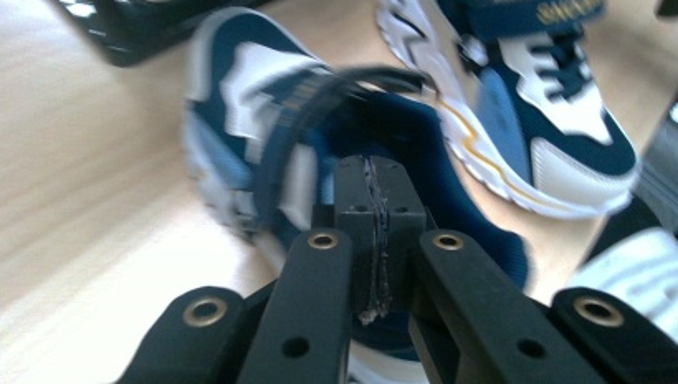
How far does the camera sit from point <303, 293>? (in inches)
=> 2.5 inches
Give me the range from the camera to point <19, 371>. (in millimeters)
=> 150 millimeters
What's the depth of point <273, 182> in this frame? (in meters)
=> 0.116 meters
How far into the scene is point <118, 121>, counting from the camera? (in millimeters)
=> 207 millimeters
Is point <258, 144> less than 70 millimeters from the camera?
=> nope
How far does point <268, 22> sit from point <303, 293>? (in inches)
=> 6.4 inches
